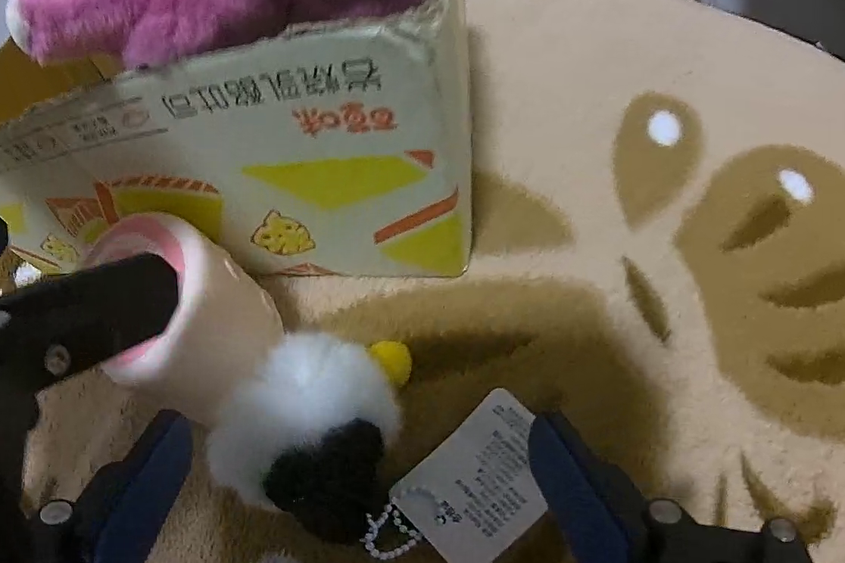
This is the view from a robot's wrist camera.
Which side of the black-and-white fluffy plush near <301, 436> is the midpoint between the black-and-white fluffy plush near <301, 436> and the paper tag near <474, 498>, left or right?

right

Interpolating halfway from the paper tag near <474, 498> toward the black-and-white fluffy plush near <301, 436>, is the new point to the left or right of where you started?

left

